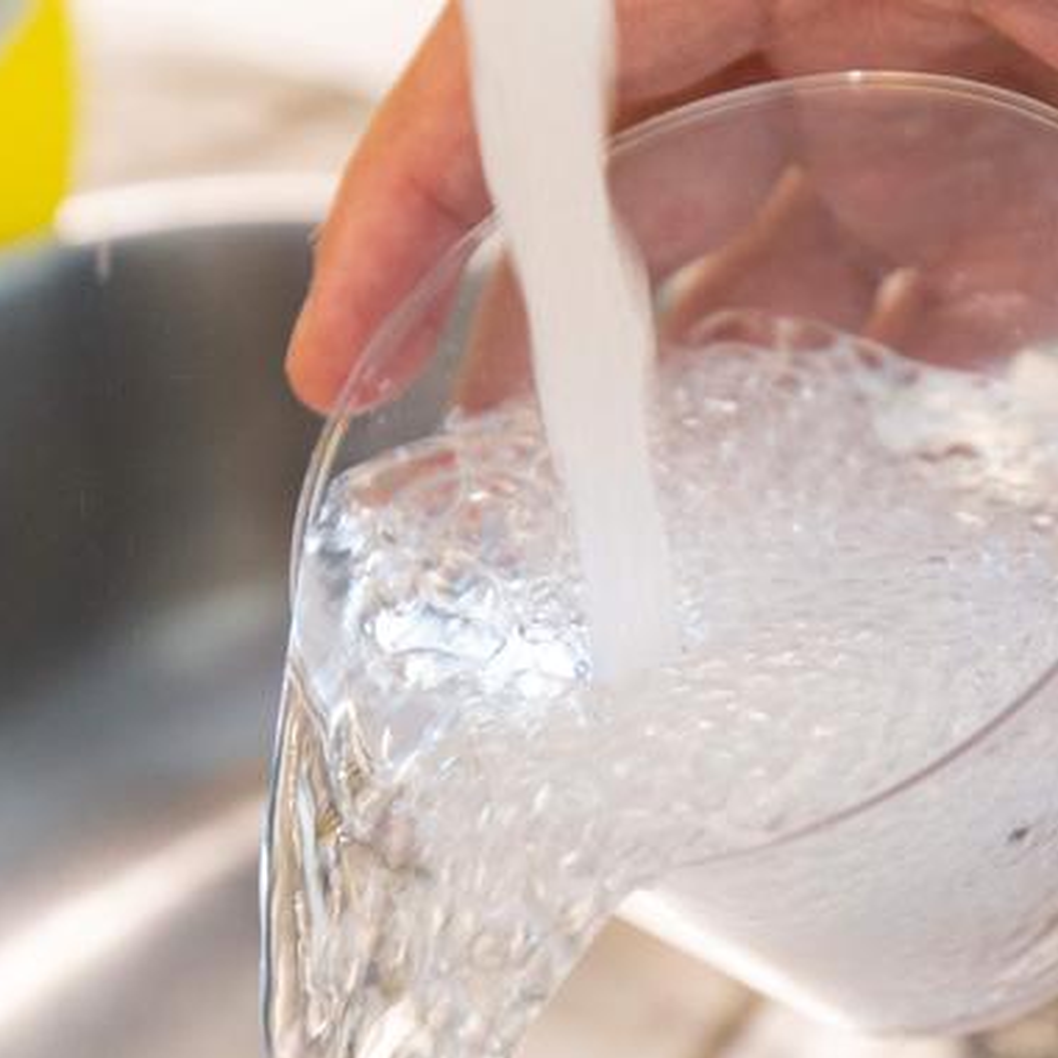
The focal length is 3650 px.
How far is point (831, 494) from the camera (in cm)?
34.1
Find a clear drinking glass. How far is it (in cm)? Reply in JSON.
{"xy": [934, 290], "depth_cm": 35.4}
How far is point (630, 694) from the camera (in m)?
0.310
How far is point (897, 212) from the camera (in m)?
0.350
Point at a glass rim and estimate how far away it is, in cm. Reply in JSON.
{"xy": [817, 87], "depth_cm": 34.6}
